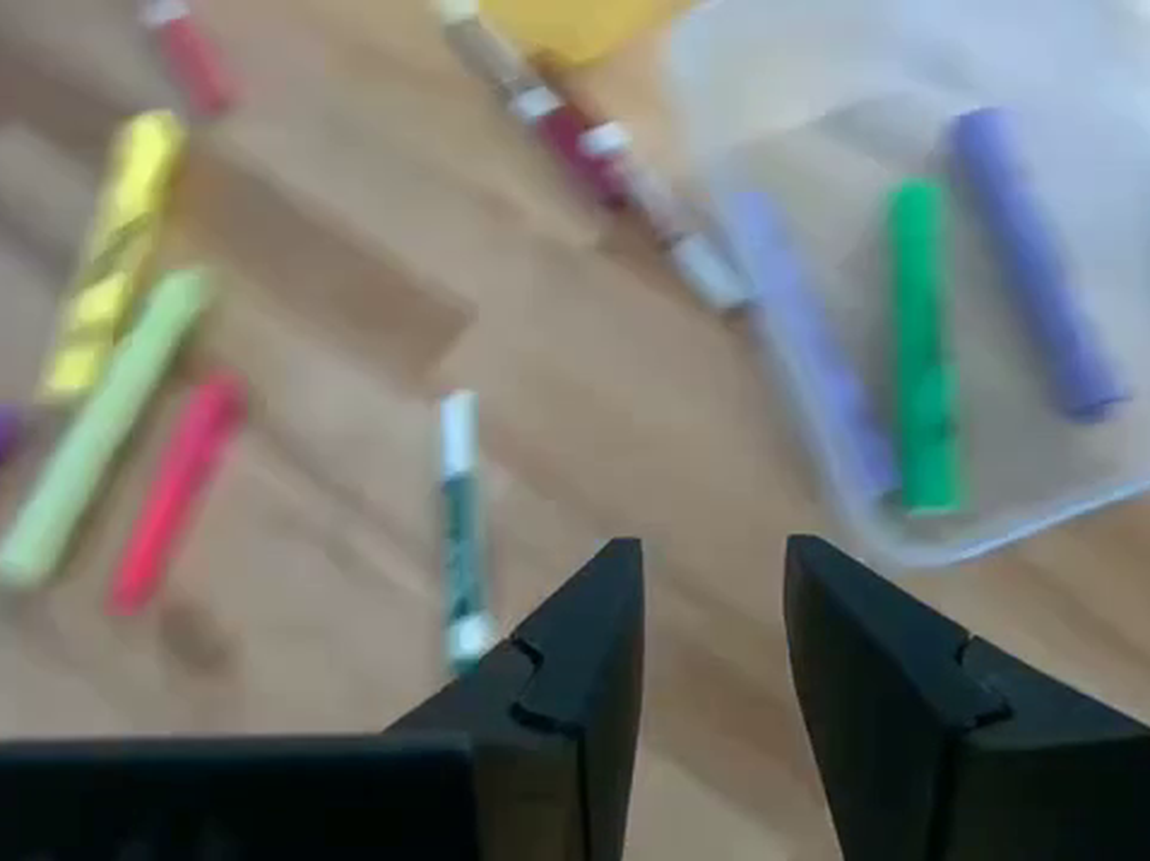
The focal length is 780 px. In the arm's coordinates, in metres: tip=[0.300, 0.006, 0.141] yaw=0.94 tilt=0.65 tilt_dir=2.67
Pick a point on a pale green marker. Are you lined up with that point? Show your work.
Pale green marker: at (32, 551)
Going straight down, the gripper lands at: (735, 620)
Gap right in the image ≈ -0.236 m
Gap up in the image ≈ 0.021 m
Image right, in the arm's axes = (cos(yaw), sin(yaw)) = (cos(0.94), sin(0.94)) = (0.590, 0.808)
Image up, in the arm's axes = (-sin(yaw), cos(yaw)) = (-0.808, 0.590)
Move = gap right × image right + gap up × image up = -0.236 × (0.590, 0.808) + 0.021 × (-0.808, 0.590) = (-0.156, -0.178) m
New position = tip + move = (0.300, 0.006) + (-0.156, -0.178) = (0.144, -0.172) m
Length of the move = √((-0.156)² + (-0.178)²) = 0.237 m
Lined up (within 0.02 m)? 0.237 ≥ 0.02, so no
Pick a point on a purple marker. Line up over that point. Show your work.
Purple marker: at (1083, 383)
Going straight down, the gripper lands at: (735, 620)
Gap right in the image ≈ 0.115 m
Gap up in the image ≈ 0.074 m
Image right, in the arm's axes = (cos(yaw), sin(yaw)) = (cos(0.94), sin(0.94)) = (0.590, 0.808)
Image up, in the arm's axes = (-sin(yaw), cos(yaw)) = (-0.808, 0.590)
Move = gap right × image right + gap up × image up = 0.115 × (0.590, 0.808) + 0.074 × (-0.808, 0.590) = (0.008, 0.137) m
New position = tip + move = (0.300, 0.006) + (0.008, 0.137) = (0.308, 0.143) m
Length of the move = √(0.008² + 0.137²) = 0.137 m
Lined up before the move (within 0.02 m)? 0.137 ≥ 0.02, so no
